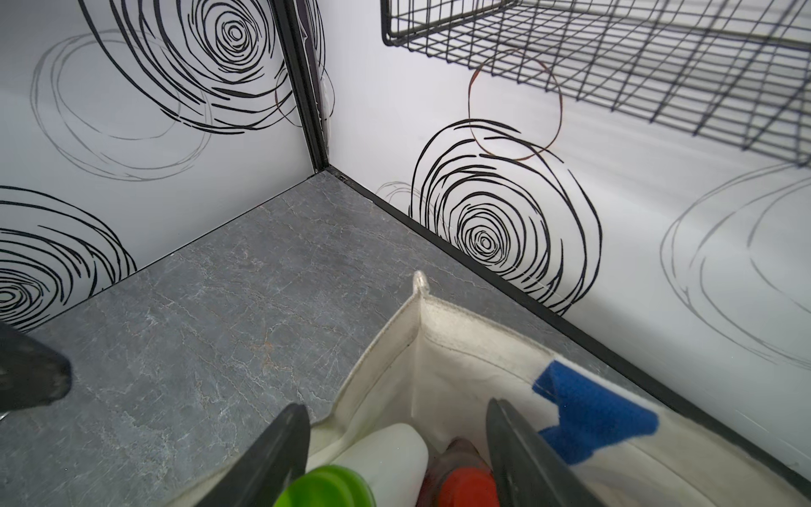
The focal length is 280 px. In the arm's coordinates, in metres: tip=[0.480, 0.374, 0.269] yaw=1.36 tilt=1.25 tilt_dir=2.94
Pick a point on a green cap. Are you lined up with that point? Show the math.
Green cap: at (327, 487)
Where the gripper would land if lowered vertically: (404, 506)
Error right in the image ≈ -0.024 m
Error up in the image ≈ -0.016 m, after correcting for the viewing angle (in raw pixels, the point is above the landing spot)
Image right, in the arm's axes = (cos(yaw), sin(yaw)) = (cos(1.36), sin(1.36)) = (0.209, 0.978)
Image up, in the arm's axes = (-sin(yaw), cos(yaw)) = (-0.978, 0.209)
Move = error right × image right + error up × image up = -0.024 × (0.209, 0.978) + (-0.016) × (-0.978, 0.209) = (0.011, -0.027) m
Target = tip + move = (0.480, 0.374) + (0.011, -0.027) = (0.491, 0.347) m
Distance to move = √(0.011² + (-0.027)²) = 0.029 m
Lined up (within 0.02 m)? 0.029 ≥ 0.02, so no
